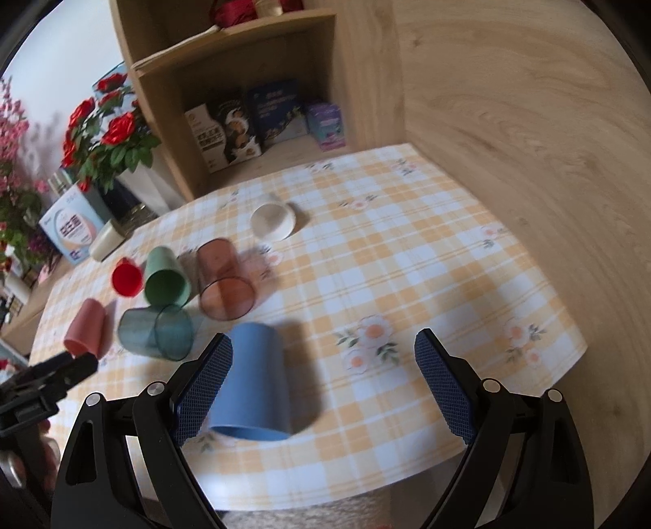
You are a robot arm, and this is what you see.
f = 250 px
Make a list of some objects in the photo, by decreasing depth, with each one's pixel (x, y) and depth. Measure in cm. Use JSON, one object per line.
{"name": "dark blue box", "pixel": [276, 110], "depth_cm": 66.2}
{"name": "purple box", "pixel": [325, 120], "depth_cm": 56.9}
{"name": "white cup", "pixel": [273, 220], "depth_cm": 38.1}
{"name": "red cup", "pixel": [127, 277], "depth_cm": 36.3}
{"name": "green cup", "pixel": [166, 283], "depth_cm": 34.6}
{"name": "transparent brown cup", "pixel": [227, 293], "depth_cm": 27.4}
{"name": "transparent teal cup", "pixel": [167, 332], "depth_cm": 25.2}
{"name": "blue cup", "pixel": [252, 403], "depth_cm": 16.8}

